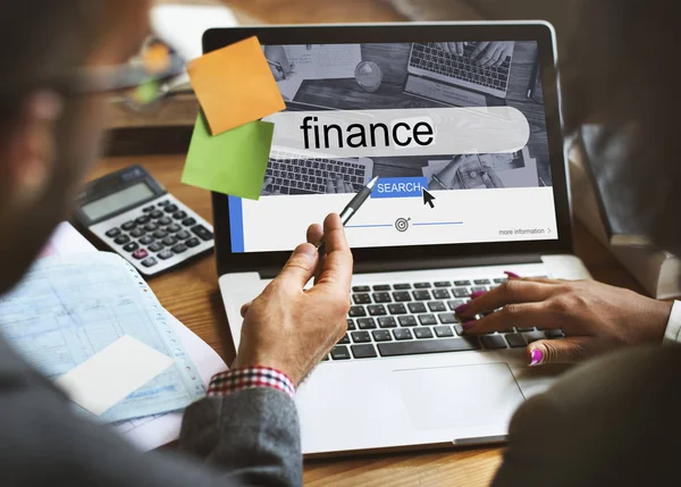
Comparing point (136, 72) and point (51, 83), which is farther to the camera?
point (136, 72)

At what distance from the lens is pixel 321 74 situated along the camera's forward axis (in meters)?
0.92

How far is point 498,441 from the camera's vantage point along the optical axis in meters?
0.74

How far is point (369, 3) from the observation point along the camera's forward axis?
4.96ft

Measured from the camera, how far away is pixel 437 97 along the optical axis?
95cm

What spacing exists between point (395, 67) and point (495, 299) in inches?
12.2

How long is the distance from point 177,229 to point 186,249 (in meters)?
0.03

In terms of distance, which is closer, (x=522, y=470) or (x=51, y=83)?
(x=51, y=83)

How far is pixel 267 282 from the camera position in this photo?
2.95 ft

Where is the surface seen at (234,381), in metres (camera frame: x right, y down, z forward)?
(-0.09, 0.12, 0.65)

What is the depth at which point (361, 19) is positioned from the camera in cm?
144

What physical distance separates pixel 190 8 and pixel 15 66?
0.98 m

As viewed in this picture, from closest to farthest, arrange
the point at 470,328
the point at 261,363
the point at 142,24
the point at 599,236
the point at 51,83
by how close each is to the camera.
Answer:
the point at 51,83 → the point at 142,24 → the point at 261,363 → the point at 470,328 → the point at 599,236

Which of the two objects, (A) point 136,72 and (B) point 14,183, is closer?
(B) point 14,183

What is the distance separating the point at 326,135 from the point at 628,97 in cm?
48

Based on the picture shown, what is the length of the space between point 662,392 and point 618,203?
0.45ft

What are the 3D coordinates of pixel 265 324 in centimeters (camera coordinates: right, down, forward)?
(-7, 7, 71)

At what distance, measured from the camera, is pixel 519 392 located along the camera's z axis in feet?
2.58

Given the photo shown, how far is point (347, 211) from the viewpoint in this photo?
90cm

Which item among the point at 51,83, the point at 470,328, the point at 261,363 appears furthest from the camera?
the point at 470,328

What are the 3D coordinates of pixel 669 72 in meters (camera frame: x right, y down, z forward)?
(0.20, -0.11, 0.47)

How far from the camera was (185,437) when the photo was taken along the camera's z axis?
25.0 inches

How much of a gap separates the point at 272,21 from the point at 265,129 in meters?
0.58
